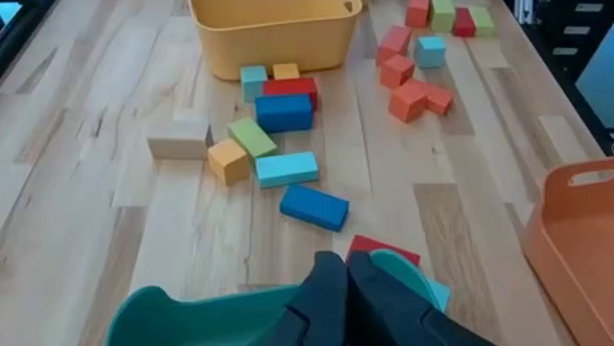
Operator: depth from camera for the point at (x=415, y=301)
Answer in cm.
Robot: 7.6
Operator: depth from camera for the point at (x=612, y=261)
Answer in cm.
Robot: 38.0
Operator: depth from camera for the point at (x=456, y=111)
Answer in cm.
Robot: 52.8
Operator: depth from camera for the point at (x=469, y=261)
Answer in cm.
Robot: 38.6
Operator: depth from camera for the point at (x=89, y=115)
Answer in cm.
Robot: 49.7
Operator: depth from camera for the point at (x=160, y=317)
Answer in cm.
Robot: 28.4
